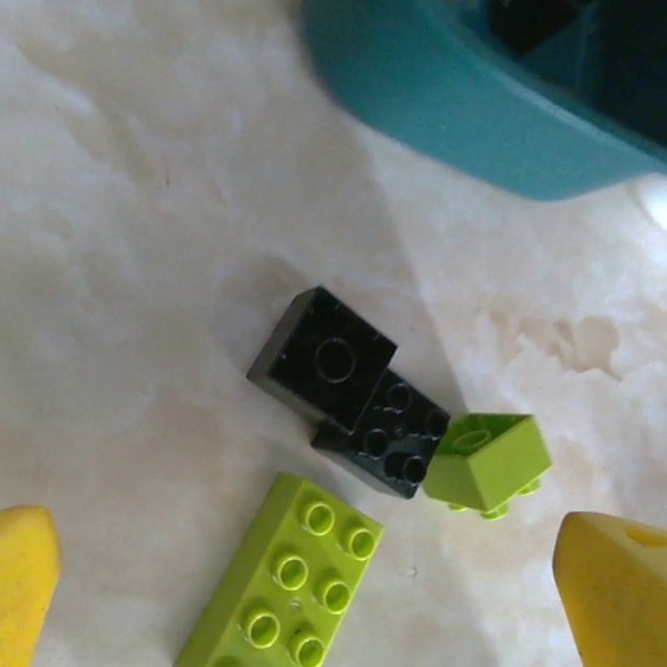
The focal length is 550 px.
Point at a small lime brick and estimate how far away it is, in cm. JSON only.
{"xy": [489, 462], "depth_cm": 17.0}
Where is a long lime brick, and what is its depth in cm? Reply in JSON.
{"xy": [285, 591], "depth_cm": 15.0}
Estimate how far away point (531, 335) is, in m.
0.224
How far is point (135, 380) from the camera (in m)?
0.159
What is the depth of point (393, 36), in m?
0.147
